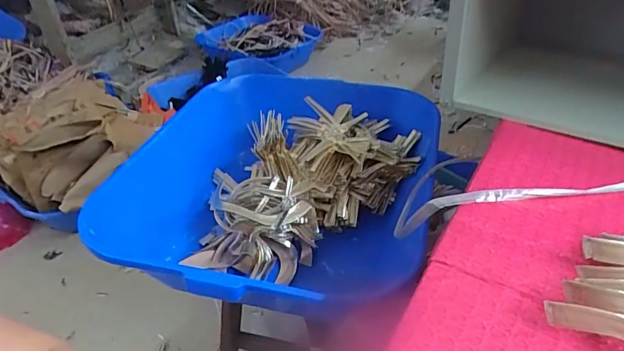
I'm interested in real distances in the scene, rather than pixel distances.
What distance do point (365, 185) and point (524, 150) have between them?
0.368 metres

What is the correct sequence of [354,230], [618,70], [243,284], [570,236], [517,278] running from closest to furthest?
[517,278]
[570,236]
[243,284]
[618,70]
[354,230]

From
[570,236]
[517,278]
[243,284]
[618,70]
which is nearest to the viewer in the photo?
[517,278]

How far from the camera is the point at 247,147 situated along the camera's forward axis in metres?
1.002

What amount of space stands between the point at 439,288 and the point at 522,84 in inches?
20.22

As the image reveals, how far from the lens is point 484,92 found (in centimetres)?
70.9

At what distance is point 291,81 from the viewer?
3.462 ft

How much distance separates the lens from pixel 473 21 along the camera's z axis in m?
0.633

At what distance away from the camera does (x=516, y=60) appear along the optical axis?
0.756m

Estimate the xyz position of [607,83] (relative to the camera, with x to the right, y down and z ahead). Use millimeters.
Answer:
(484, -150, 731)

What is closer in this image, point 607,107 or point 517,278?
point 517,278

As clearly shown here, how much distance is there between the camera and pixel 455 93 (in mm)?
650

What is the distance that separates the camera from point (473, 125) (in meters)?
2.078

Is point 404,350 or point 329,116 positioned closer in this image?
point 404,350

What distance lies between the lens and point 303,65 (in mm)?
2562

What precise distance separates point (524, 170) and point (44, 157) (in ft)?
4.555

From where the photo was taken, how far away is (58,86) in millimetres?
2005

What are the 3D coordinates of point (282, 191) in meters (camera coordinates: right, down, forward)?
(-0.050, 0.027, 0.785)

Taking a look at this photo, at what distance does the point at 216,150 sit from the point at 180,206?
0.152 metres

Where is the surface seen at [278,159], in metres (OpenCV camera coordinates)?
(-0.067, -0.032, 0.914)

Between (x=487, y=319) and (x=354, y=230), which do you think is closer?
(x=487, y=319)

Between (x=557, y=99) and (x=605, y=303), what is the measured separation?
0.553 m

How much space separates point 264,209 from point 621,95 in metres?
0.619
